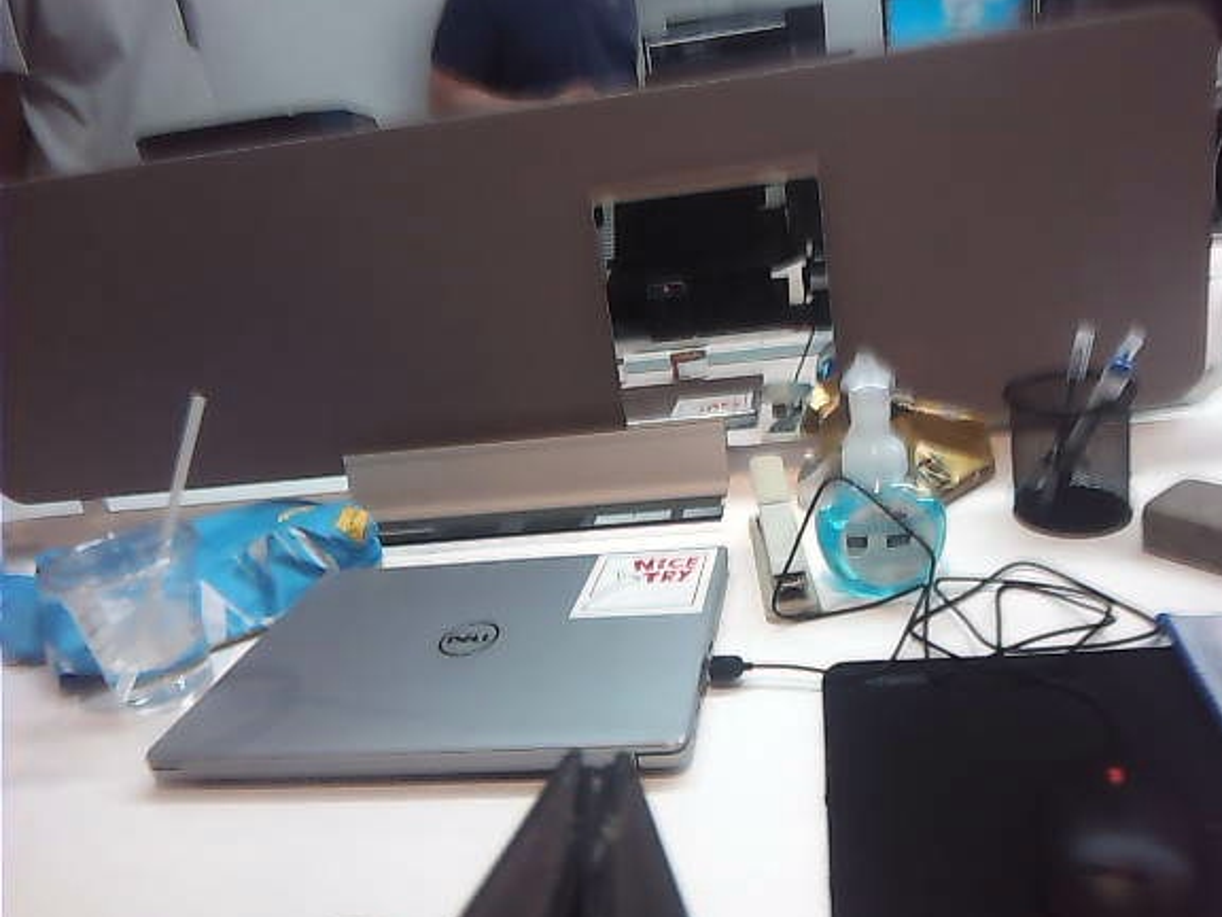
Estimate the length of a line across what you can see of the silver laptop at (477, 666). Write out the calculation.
Actual size ≈ 32.1 cm
Opposite edges: (222, 677), (708, 657)
Size in the image = √((708 − 222)² + (677 − 657)²) = 486 px
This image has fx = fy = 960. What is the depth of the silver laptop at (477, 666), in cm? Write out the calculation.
Depth = focal length × actual size / size in the image = 960 × 32.1 / 486 = 63.4 cm
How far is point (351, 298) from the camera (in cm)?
90.2
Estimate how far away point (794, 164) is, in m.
0.80
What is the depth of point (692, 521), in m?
0.81
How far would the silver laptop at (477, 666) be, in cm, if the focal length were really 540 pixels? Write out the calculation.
Depth = focal length × actual size / size in the image = 540 × 32.1 / 486 = 35.7 cm
